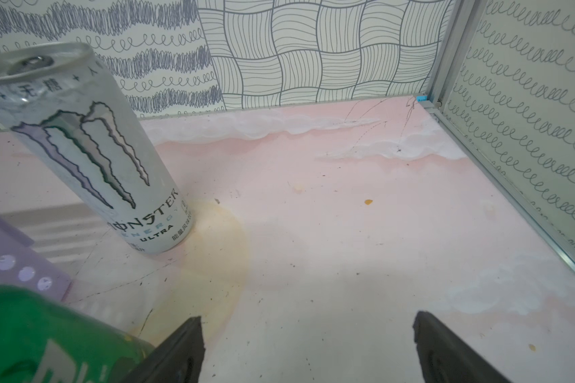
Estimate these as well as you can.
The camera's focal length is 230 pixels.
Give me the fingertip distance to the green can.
Roughly 0.092m.
